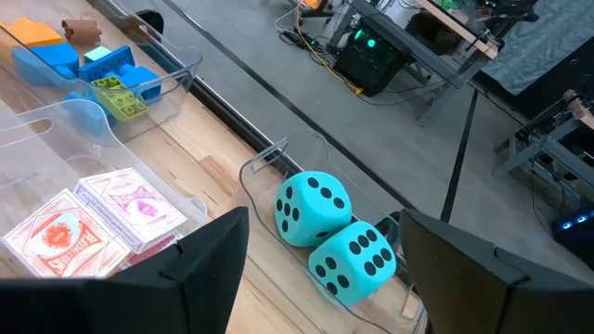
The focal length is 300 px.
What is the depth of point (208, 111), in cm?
52.0
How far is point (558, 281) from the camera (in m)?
0.06
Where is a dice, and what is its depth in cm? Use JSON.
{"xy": [312, 205], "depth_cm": 37.9}
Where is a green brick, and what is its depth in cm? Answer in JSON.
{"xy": [122, 105], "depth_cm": 38.0}
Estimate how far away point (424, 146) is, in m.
2.76
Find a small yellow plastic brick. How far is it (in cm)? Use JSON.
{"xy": [33, 32], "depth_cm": 41.0}
